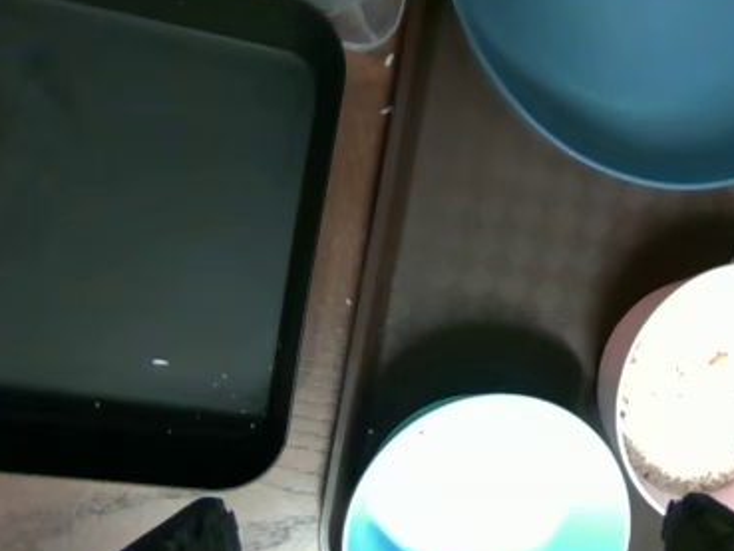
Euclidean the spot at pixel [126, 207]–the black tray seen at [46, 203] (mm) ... 30
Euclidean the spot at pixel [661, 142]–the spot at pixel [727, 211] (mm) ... 54
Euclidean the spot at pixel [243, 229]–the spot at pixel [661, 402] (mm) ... 205
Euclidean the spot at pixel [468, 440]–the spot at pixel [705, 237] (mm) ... 153
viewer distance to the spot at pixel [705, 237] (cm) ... 30.1
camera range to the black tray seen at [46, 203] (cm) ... 27.6
